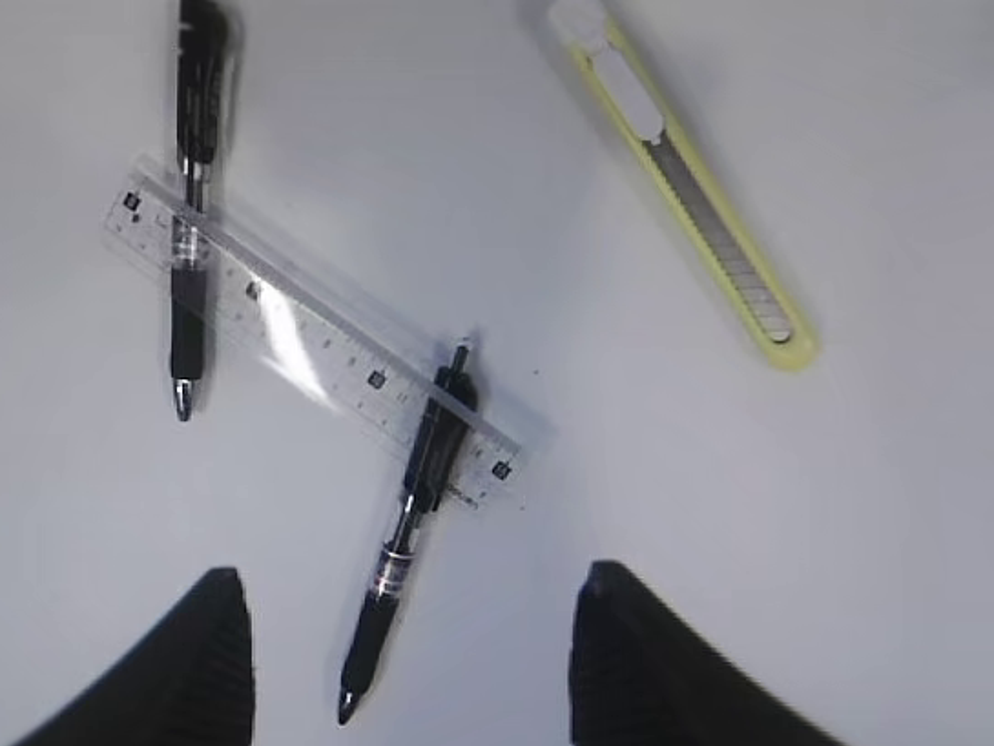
is the pen at pixel (440, 429) left of the jaws
A) No
B) Yes
A)

Please report the distance between the fingertips and the ruler at pixel (274, 310).
A) 7.4 inches
B) 25.2 inches
C) 16.7 inches
D) 11.1 inches
A)

What distance separates the pen at pixel (440, 429) from the camera?
A) 7.8 inches
B) 3.7 inches
C) 5.4 inches
D) 11.4 inches
D)

